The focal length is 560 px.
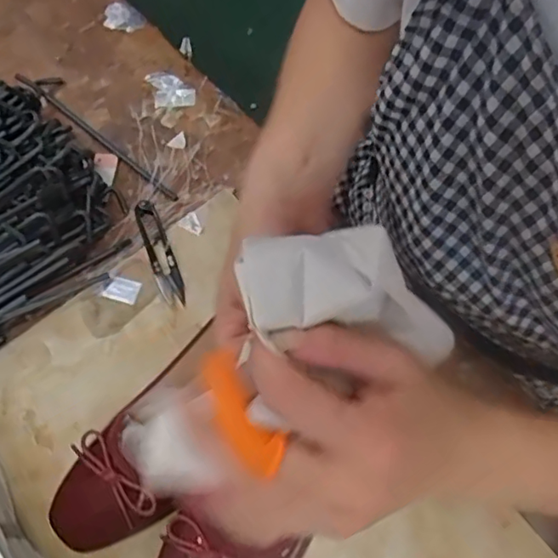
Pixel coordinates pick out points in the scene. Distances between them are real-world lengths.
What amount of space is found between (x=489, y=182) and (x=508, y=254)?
0.05 metres

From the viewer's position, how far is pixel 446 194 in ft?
1.01

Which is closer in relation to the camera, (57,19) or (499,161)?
(499,161)

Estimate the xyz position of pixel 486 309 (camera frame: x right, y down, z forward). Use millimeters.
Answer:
(125, 18, 336)

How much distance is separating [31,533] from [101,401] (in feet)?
0.34

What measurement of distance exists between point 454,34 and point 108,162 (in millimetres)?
371

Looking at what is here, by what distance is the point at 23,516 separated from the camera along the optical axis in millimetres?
408

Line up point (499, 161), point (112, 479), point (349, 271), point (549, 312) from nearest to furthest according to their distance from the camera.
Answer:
point (349, 271)
point (499, 161)
point (549, 312)
point (112, 479)

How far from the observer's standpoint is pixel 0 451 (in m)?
0.43

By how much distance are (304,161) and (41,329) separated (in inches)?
10.94

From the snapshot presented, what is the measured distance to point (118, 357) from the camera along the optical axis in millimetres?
455

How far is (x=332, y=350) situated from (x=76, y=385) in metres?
0.29

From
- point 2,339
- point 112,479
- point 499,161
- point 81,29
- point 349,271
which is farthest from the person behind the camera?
point 81,29

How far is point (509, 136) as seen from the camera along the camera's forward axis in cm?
26.3

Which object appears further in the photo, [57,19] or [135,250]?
[57,19]

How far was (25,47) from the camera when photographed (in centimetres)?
60.3

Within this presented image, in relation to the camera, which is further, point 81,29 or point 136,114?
point 81,29

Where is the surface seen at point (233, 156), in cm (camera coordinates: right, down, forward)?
(-4.3, -11.5, 52.5)

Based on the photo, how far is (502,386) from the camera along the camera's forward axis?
0.45 meters

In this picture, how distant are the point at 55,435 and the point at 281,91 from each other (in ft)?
1.02

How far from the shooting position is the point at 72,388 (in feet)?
1.47

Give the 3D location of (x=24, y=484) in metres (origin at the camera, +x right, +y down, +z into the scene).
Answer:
(-0.192, 0.155, 0.419)

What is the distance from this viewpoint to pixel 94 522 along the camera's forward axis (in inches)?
15.20
